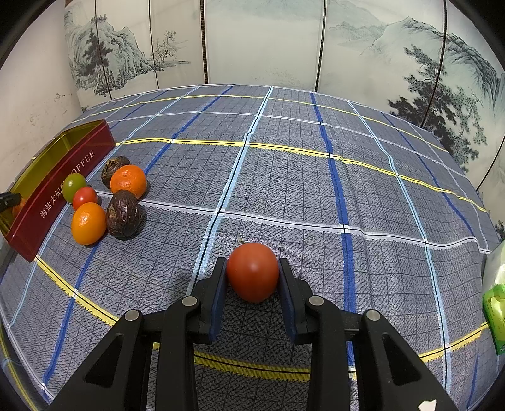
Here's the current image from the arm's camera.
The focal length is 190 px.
- Hey, how wide's the red tomato at 251,267?
Options: 0.029m | 0.007m | 0.012m | 0.018m
- 0.029m
- If you measured straight from the brownish round fruit at 123,210 to the bright orange mandarin at 130,177 with a ruler, what would you get?
Options: 0.042m | 0.020m
- 0.042m
